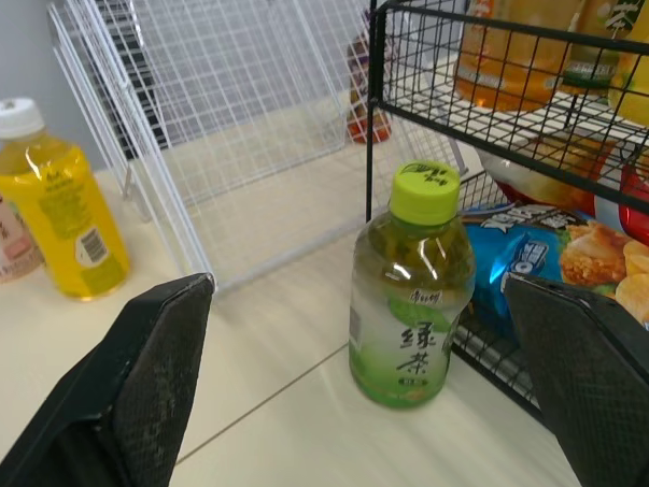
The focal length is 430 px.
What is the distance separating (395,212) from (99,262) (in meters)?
0.265

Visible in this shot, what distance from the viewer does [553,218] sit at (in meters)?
0.278

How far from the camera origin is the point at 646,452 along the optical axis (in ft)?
0.193

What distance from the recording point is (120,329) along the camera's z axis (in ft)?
0.225

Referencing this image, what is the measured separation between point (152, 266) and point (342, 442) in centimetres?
24.0

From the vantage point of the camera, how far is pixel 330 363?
305 mm

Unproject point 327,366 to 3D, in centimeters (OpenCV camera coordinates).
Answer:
(0.3, 8.9, 30.4)

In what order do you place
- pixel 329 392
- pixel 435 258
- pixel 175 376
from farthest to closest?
pixel 329 392, pixel 435 258, pixel 175 376

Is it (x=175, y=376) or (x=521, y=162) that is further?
(x=521, y=162)

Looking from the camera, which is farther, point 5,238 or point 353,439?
point 5,238

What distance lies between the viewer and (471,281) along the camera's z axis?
0.214 m

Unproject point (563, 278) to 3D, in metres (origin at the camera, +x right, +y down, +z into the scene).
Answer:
(0.135, 0.020, 0.237)

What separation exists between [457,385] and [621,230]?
0.499ft

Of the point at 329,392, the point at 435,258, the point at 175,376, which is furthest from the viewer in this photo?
the point at 329,392

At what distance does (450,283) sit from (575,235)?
111mm

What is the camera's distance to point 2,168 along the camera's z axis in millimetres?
292

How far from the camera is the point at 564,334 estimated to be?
77mm

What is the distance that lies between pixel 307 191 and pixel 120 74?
250mm

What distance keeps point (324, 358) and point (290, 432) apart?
0.195 feet

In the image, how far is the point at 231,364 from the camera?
12.23 inches

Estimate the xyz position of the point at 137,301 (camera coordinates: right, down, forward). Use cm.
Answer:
(-3.4, 1.1, 7.7)

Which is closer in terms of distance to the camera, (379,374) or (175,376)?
(175,376)

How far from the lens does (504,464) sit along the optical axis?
0.244 meters
